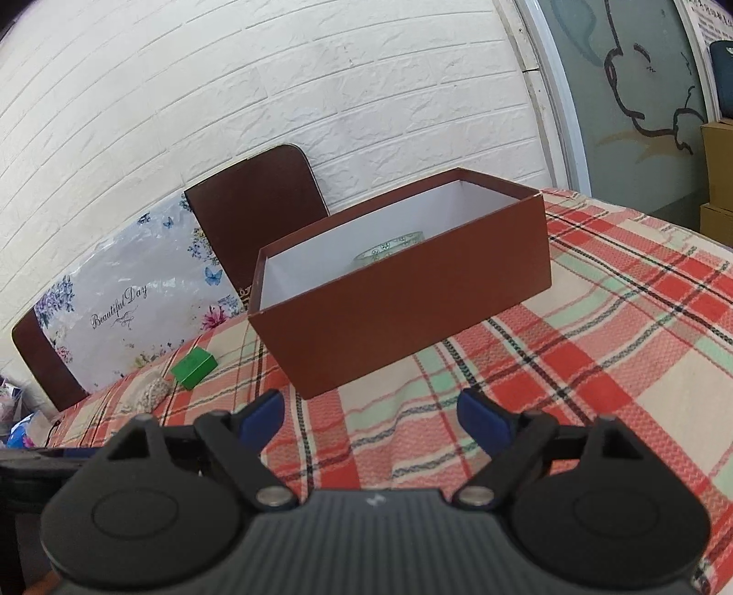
Q: Camera distance of the white brick wall at x=275, y=92? I need it in inches. Just the number.
A: 17.5
Q: Is pixel x=626, y=149 further away from the camera than pixel x=275, y=378?
A: yes
Q: What's the distance from my viewpoint to pixel x=428, y=210? I need it in inches. Just the number.
A: 16.4
Q: Ranking pixel x=334, y=270 and pixel x=332, y=145 by distance from the camera, which comes out farther?
A: pixel x=332, y=145
Q: distance camera pixel x=340, y=239
I need it in inches. Just the number.
A: 16.1
Q: Please report the distance between the lens and pixel x=402, y=131. I need it in inches. Just the number.
A: 20.4
